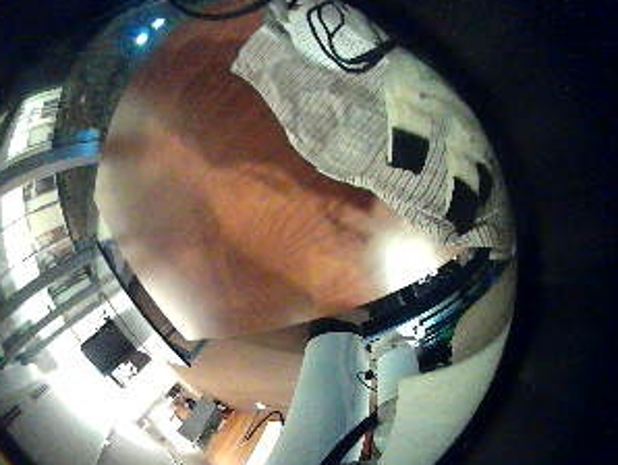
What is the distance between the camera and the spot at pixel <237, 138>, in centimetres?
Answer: 15.9 centimeters or so.
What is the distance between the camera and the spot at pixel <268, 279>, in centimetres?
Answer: 20.7 centimeters or so.
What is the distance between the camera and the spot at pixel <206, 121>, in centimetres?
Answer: 15.1 centimeters or so.
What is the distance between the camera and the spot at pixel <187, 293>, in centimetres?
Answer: 23.3 centimeters or so.
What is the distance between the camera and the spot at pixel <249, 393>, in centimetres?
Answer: 182.3 centimeters or so.
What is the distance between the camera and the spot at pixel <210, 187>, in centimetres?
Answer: 17.5 centimeters or so.
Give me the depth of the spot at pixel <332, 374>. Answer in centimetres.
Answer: That's 69.5 centimeters.
